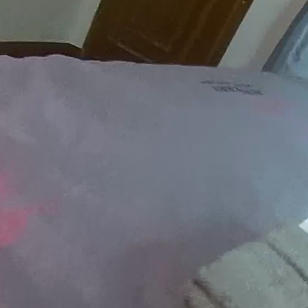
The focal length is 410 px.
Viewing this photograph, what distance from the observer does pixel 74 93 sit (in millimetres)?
376

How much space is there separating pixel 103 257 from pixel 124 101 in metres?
0.228

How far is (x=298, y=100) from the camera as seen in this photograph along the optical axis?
2.633 feet

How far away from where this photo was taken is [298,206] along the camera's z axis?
0.351 metres

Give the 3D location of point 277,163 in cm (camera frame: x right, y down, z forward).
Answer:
(13.0, 0.9, 42.7)

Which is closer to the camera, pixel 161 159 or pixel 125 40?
pixel 161 159

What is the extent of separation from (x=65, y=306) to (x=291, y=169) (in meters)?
0.326

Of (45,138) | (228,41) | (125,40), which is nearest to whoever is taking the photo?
(45,138)

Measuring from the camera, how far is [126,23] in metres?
1.931

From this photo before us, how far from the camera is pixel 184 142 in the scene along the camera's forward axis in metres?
0.377

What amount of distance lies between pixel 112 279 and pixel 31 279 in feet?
0.133

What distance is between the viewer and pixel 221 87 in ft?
1.990

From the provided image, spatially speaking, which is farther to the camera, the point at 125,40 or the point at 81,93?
the point at 125,40

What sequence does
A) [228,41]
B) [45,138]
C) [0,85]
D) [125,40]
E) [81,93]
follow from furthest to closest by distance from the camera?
[125,40], [228,41], [81,93], [0,85], [45,138]

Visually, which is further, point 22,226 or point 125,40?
point 125,40

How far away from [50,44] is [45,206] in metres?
2.034

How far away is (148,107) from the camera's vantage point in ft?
1.378

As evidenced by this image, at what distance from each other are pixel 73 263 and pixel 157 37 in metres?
1.734

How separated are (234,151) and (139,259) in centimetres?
21.8

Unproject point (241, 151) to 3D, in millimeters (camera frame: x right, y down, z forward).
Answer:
(88, -3, 413)

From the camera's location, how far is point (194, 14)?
1.697 metres

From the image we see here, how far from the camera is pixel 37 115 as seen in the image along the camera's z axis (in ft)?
1.027

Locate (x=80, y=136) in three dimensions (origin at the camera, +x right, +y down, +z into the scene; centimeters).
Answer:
(-5.6, -1.5, 31.2)
